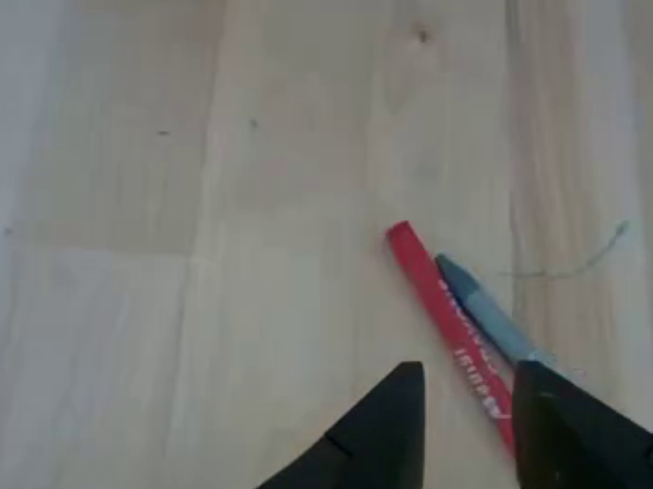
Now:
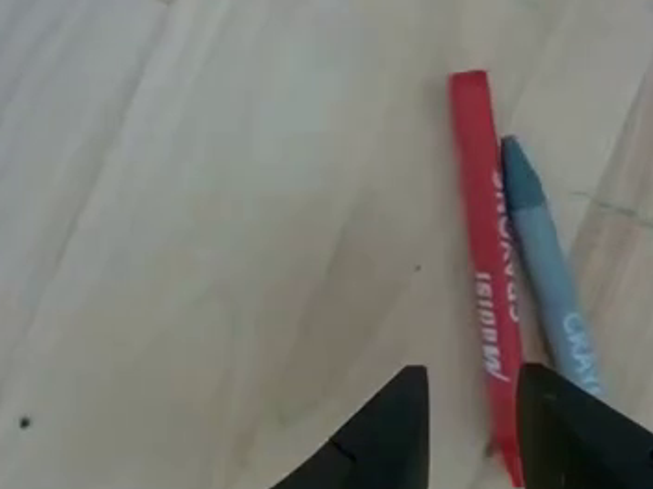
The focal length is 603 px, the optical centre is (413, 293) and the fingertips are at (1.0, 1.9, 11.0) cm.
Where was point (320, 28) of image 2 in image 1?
[289, 234]
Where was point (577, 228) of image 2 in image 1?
[511, 297]
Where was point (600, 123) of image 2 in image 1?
[494, 224]
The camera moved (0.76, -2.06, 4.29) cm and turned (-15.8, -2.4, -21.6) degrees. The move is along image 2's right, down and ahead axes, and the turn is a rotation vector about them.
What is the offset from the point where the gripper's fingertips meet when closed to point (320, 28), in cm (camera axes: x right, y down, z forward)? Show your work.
Match in image 1: (289, 234)
Lens distortion: small
Corrected for the turn = (289, 234) rotated by (15.8, 2.4, 21.6) degrees = (371, 21)
Parallax in x = 371 − 320 = 51 px
Pixels from centre = 371 − 413 = -42 px
Depth = (focal length × move right − pixels from centre × move ahead) / parallax = (603 × 0.76 − (-42) × 4.29) / 51 = (458.28 − (-180.18)) / 51 = 638.46 / 51 = 12.5 cm
Right of the camera = (x − centre x) × depth / focal length = (320 − 413) × 12.5 / 603 = -1.9 cm
Down from the camera = (y − centre y) × depth / focal length = (28 − 293) × 12.5 / 603 = -5.5 cm
From the fingertips = (right, down, depth) − fingertips = (-1.9, -5.5, 12.5) − (1.0, 1.9, 11.0) = (-2.9, -7.4, 1.5) cm
Would the fingertips close on that exact spot? no
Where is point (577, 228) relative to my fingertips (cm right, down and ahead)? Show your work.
Match in image 1: (511, 297)
Lens distortion: small
Corrected for the turn = (511, 297) rotated by (15.8, 2.4, 21.6) degrees = (563, 173)
Parallax in y = 173 − 228 = -55 px
Pixels from centre = 173 − 293 = -120 px
Depth = (focal length × move down − pixels from centre × move ahead) / parallax = (603 × (-2.06) − (-120) × 4.29) / (-55) = (-1242.18 − (-514.8)) / (-55) = -727.38 / (-55) = 13.2 cm
Right of the camera = (x − centre x) × depth / focal length = (577 − 413) × 13.2 / 603 = 3.6 cm
Down from the camera = (y − centre y) × depth / focal length = (228 − 293) × 13.2 / 603 = -1.4 cm
From the fingertips = (right, down, depth) − fingertips = (3.6, -1.4, 13.2) − (1.0, 1.9, 11.0) = (2.6, -3.3, 2.2) cm
Would the fingertips close on that exact spot? no
